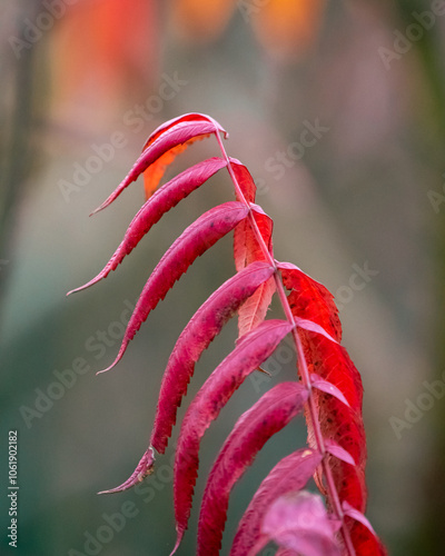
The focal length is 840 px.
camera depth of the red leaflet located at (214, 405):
25.6 cm
